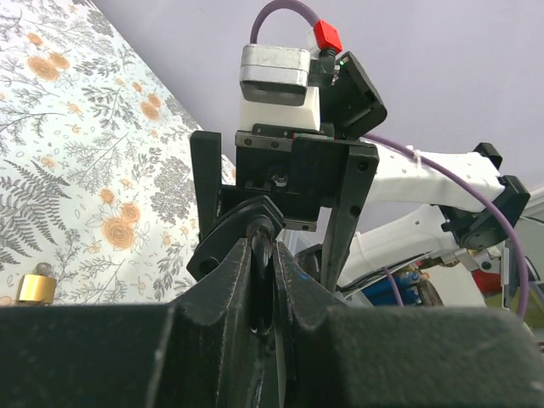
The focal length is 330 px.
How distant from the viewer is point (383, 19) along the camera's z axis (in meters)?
0.600

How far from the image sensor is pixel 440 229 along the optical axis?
1.551 ft

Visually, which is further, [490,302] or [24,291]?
[490,302]

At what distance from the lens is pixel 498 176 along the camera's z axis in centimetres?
40.5

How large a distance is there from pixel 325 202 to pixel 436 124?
54.0 centimetres

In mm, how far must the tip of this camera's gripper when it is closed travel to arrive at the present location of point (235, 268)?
44

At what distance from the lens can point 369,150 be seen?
0.231 m

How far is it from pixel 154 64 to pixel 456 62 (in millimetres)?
609

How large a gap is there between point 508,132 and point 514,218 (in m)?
0.346

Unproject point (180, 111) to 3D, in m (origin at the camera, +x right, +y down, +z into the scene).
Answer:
(-0.180, -0.202, 0.706)

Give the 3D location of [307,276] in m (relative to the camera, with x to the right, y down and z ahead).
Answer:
(0.013, 0.021, 0.100)

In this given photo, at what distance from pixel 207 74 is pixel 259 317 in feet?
2.268

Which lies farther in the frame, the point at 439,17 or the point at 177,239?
the point at 439,17

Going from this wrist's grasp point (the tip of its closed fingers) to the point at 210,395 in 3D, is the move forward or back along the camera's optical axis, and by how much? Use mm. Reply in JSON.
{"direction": "back", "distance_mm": 90}

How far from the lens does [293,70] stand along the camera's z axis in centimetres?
19.6

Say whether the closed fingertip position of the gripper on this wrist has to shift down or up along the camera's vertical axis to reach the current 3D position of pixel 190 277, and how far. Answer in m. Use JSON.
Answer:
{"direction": "down", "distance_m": 0.089}

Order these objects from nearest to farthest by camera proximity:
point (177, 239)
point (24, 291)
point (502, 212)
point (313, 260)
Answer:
point (24, 291) → point (502, 212) → point (177, 239) → point (313, 260)

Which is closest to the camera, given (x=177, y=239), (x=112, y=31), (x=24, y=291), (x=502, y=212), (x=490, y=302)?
(x=24, y=291)

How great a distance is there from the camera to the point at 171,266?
0.486m

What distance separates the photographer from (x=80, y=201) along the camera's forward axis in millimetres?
419

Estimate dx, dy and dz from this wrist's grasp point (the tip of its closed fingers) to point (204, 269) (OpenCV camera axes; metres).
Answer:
(-0.031, 0.014, 0.025)

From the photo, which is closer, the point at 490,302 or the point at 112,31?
the point at 112,31

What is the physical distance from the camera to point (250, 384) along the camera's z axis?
0.491m

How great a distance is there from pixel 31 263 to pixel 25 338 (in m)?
0.380

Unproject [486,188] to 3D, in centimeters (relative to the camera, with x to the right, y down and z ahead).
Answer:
(26.4, -2.2, 39.3)

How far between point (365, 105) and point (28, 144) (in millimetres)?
390

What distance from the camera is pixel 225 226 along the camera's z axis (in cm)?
16.9
